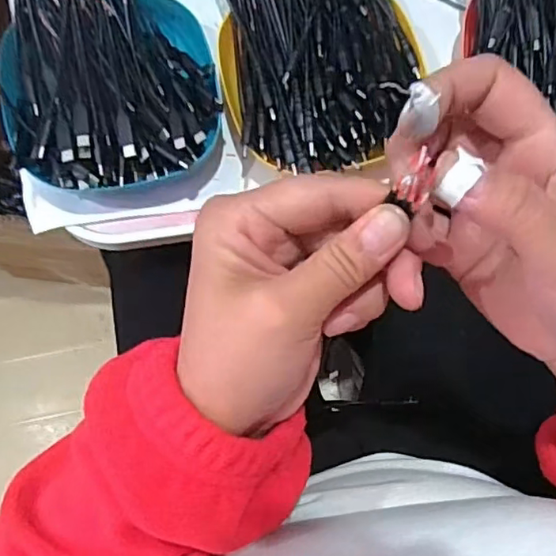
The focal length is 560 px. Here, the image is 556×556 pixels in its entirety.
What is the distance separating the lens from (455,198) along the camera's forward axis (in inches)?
7.58

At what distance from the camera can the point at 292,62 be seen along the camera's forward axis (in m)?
0.394

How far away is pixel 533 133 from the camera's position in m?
0.215

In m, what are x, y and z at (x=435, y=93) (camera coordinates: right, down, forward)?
(0.058, -0.065, 0.210)

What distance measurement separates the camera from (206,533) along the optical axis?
0.219m

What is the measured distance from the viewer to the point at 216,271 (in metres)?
0.212

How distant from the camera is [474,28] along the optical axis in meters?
0.418

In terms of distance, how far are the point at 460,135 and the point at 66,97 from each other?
26.7cm

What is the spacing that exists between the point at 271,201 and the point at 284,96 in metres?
0.205

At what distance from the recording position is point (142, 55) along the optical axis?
0.419 m

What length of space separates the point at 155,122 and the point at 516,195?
27.6cm

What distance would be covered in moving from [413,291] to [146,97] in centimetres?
26.7

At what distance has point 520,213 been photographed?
18.7 centimetres

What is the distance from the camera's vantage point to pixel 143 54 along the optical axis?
1.379ft

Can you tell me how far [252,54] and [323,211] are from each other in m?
0.237

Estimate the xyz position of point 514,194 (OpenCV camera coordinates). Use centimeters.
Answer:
(8.1, -2.8, 18.7)

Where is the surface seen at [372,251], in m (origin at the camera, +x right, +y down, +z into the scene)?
(0.036, -0.009, 0.208)

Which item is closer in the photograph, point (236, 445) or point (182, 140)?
point (236, 445)

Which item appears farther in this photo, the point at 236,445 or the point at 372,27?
the point at 372,27

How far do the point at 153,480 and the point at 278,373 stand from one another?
0.062m
